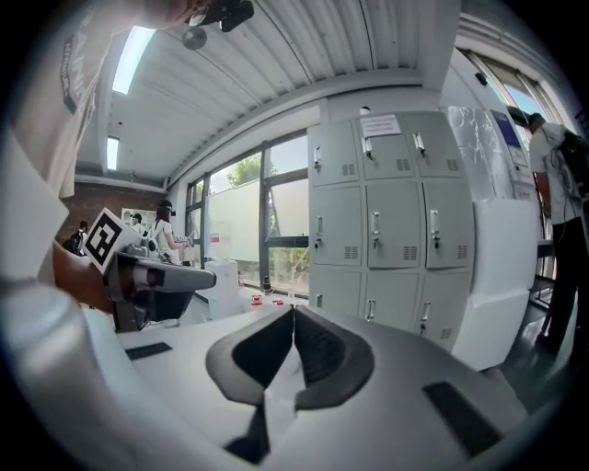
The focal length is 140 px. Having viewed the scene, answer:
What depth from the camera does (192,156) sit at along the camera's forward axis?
2286 mm

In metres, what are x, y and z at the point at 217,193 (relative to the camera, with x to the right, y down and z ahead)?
(-1.552, -0.855, 2.475)

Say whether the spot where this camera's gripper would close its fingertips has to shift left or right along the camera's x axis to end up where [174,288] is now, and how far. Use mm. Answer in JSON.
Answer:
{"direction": "left", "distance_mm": 143}

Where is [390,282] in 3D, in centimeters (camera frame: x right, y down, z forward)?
(46.8, 22.9, 59.2)

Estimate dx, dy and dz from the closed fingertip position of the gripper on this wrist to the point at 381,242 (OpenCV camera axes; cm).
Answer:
(42.4, -2.5, 51.0)

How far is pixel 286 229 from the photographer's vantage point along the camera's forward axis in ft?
5.90

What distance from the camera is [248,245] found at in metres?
2.05

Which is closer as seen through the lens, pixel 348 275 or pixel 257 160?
pixel 348 275

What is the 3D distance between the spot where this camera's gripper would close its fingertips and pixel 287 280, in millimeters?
1781

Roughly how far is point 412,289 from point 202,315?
7.740ft

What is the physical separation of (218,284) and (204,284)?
142.3cm

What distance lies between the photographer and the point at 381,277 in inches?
24.17

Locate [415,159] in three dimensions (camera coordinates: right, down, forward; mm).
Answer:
(615, -398, 528)

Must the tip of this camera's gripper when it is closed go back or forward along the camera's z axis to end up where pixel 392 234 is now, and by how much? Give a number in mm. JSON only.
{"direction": "forward", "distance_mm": 487}

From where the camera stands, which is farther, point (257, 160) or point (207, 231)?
point (207, 231)

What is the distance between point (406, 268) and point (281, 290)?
1.58 m

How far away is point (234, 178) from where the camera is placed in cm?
227.5

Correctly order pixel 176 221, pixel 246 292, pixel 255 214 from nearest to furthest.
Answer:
pixel 246 292, pixel 255 214, pixel 176 221

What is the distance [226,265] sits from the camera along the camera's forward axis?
56.58 inches

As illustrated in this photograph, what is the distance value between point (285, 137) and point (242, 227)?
1.51 m

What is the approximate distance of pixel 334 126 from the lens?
719mm

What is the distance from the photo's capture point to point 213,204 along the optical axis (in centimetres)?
252.8

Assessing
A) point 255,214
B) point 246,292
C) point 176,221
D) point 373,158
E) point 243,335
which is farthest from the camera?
point 176,221

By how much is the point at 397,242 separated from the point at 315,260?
0.44 m

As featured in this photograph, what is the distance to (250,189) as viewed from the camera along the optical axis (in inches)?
80.93

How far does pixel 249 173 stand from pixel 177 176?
2381mm

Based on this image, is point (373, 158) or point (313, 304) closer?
point (373, 158)
